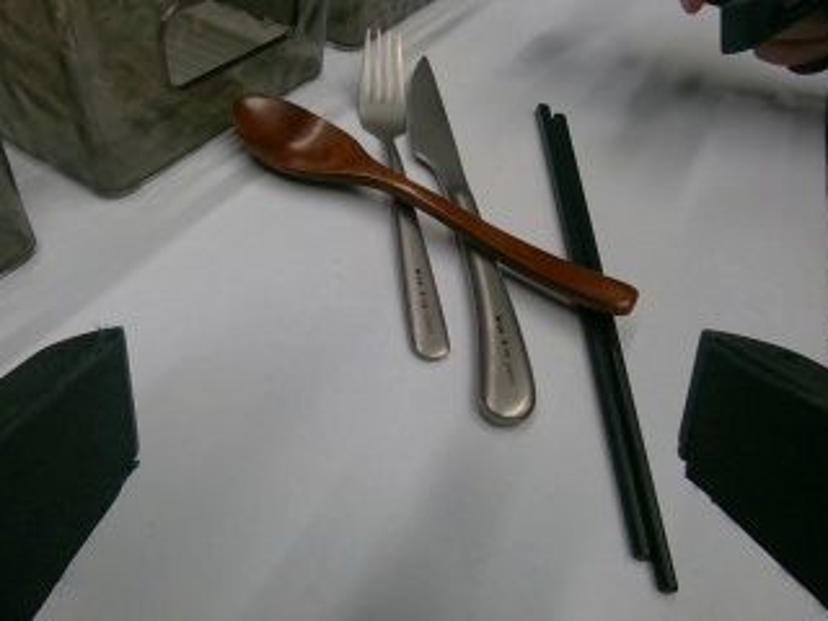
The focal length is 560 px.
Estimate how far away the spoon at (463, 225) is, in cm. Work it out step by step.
Real span ~ 17.7 cm
Edge pixels: (235, 111), (630, 309)
Span in pixels = sqrt((630 - 235)**2 + (309 - 111)**2) = 442 px
Distance from the camera = focal length * real span / span in pixels = 560 * 17.7 / 442 = 22.4 cm
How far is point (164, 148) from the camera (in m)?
0.227
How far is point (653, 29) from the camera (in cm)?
41.4
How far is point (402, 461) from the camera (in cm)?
16.3
